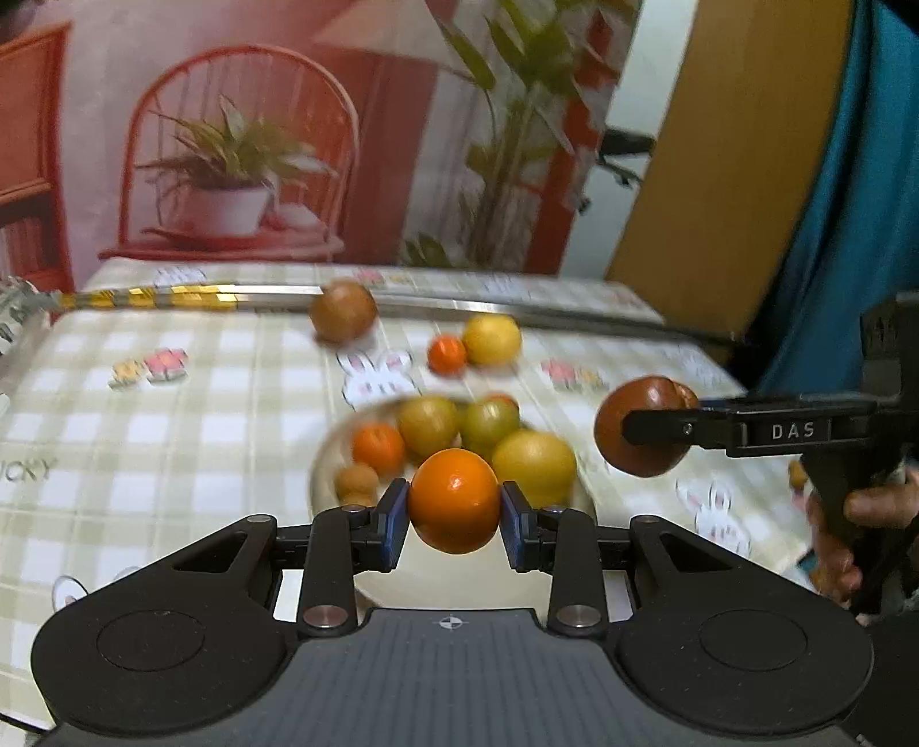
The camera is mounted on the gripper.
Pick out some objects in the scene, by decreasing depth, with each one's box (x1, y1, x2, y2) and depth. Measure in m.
metal rod: [33, 283, 747, 348], 0.493 m
yellow fruit: [463, 314, 522, 366], 0.419 m
small brown fruit: [788, 459, 809, 491], 0.395 m
yellow-green fruit: [460, 399, 520, 460], 0.310 m
yellow-green fruit: [397, 396, 460, 459], 0.300 m
yellow fruit: [492, 430, 577, 508], 0.277 m
white plate: [310, 399, 596, 619], 0.243 m

